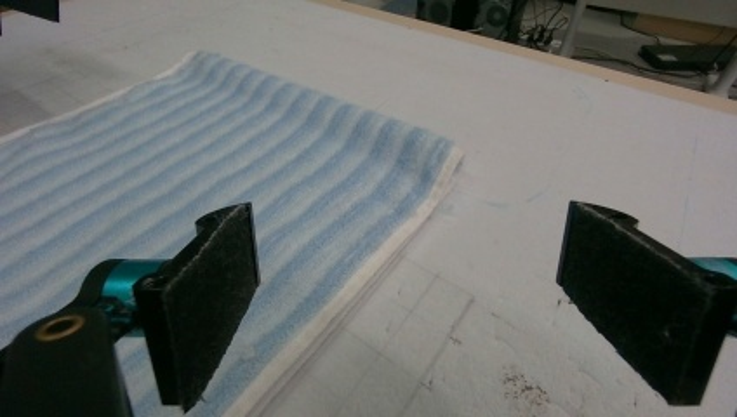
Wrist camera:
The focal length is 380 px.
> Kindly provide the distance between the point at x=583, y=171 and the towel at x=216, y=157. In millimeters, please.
238
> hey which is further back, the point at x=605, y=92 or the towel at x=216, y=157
point at x=605, y=92
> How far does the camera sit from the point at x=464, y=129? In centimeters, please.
27.2
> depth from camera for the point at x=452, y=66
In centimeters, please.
33.9
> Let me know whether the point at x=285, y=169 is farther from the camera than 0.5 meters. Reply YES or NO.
NO
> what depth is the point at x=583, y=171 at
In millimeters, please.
241
